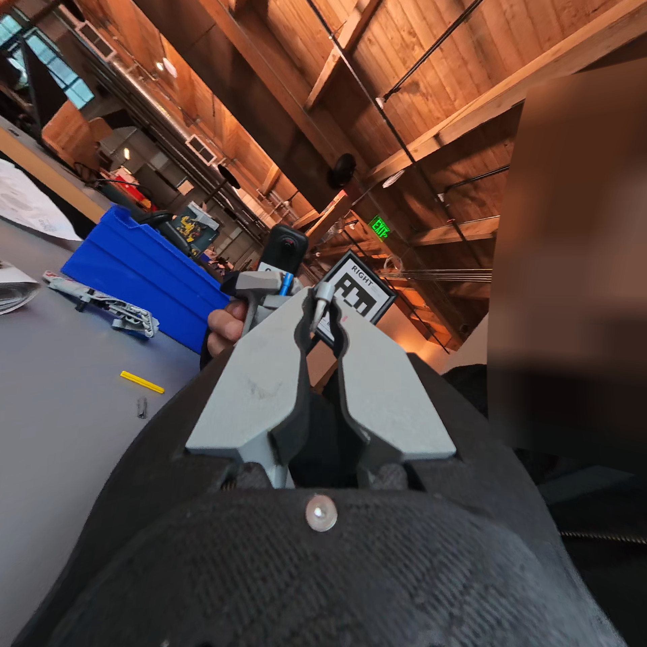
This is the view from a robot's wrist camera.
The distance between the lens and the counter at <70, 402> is 0.17 m.
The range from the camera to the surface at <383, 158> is 3.79 m.
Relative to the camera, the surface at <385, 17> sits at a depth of 2.45 m.
